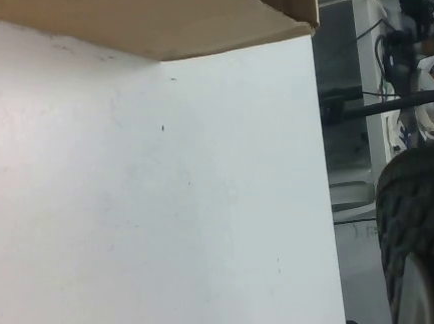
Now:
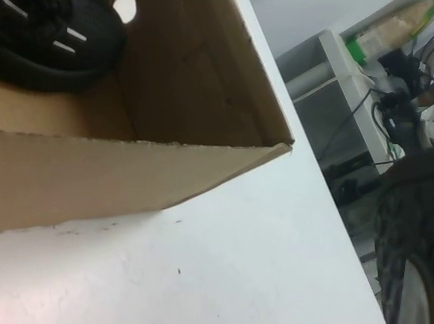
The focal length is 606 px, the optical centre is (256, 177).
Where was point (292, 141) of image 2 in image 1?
[315, 24]
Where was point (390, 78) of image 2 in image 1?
[402, 15]
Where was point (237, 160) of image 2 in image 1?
[258, 25]
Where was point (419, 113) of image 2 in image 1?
[418, 60]
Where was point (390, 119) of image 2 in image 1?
[390, 56]
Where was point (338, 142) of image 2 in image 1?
[331, 65]
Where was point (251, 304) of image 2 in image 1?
[220, 183]
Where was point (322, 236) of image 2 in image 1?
[300, 144]
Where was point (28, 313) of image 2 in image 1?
[8, 114]
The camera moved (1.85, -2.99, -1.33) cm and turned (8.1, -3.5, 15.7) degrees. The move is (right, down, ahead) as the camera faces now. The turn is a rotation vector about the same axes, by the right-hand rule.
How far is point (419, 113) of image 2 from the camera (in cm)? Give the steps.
In image 1: (418, 60)
Lens distortion: small
Without the rotation = (418, 60) rotated by (-8.1, 3.5, -15.7) degrees = (428, 101)
Disparity in y = 101 - 113 = -12 px
Pixels from centre = 101 - 177 = -76 px
Depth = (focal length × move down - pixels from centre × move ahead) / disparity = (606 × (-2.99) - (-76) × (-1.33)) / (-12) = (-1811.94 - 101.08) / (-12) = -1913.02 / (-12) = 159.4 cm
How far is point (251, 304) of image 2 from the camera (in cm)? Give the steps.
In image 1: (220, 183)
Lens distortion: small
Without the rotation = (220, 183) rotated by (-8.1, 3.5, -15.7) degrees = (271, 273)
Disparity in y = 273 - 304 = -31 px
Pixels from centre = 273 - 177 = 96 px
Depth = (focal length × move down - pixels from centre × move ahead) / disparity = (606 × (-2.99) - 96 × (-1.33)) / (-31) = (-1811.94 - (-127.68)) / (-31) = -1684.26 / (-31) = 54.3 cm
